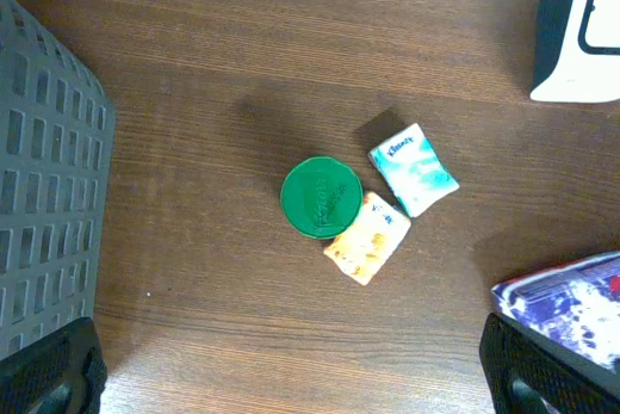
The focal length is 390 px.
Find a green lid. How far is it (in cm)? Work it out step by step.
Pixel: (322, 193)
Endpoints: (293, 225), (349, 168)
Size in pixels = sqrt((349 - 293)^2 + (225 - 168)^2) = 80 px
Actual size ≈ 6.4 cm
Distance = focal length * actual size / size in pixels = 390 * 6.4 / 80 = 31.2 cm
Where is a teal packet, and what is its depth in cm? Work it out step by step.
Pixel: (404, 159)
Endpoints: (391, 137), (434, 201)
Size in pixels = sqrt((434 - 391)^2 + (201 - 137)^2) = 77 px
Actual size ≈ 7.2 cm
Distance = focal length * actual size / size in pixels = 390 * 7.2 / 77 = 36.5 cm
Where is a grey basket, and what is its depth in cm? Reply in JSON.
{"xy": [12, 111], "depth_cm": 24.0}
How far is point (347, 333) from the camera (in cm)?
38.9
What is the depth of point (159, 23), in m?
0.402
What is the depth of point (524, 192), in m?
0.386
